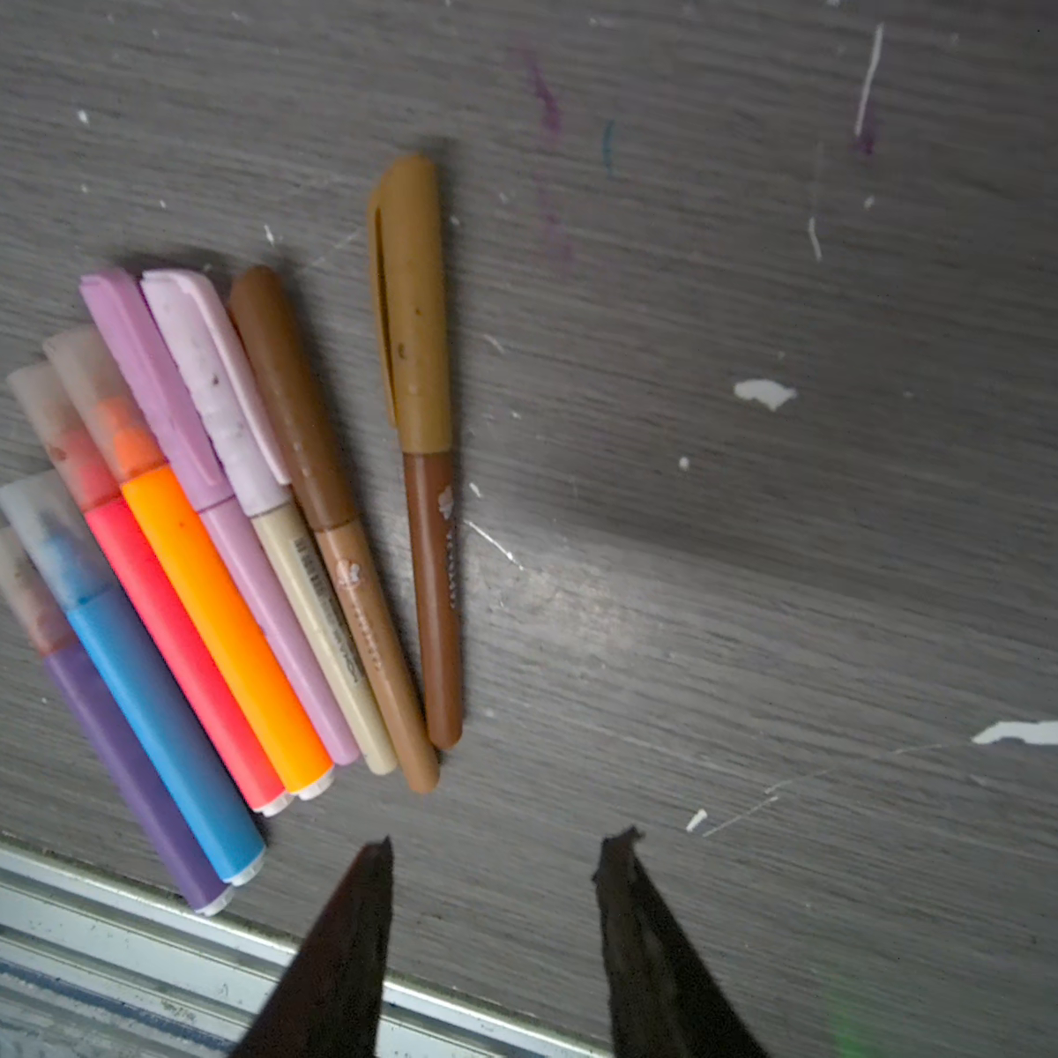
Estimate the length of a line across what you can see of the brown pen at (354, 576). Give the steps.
Actual size ≈ 13.7 cm
Edge pixels: (246, 271), (430, 789)
Size in the image = √((430 − 246)² + (789 − 271)²) = 550 px
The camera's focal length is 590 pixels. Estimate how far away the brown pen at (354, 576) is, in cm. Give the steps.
Distance from the camera = focal length × actual size ÷ size in the image = 590 × 13.7 ÷ 550 = 14.7 cm
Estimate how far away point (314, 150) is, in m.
0.134
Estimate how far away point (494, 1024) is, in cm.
21.1
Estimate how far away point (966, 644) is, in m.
0.146
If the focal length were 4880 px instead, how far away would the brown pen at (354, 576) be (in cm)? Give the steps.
Distance from the camera = focal length × actual size ÷ size in the image = 4880 × 13.7 ÷ 550 = 121.6 cm
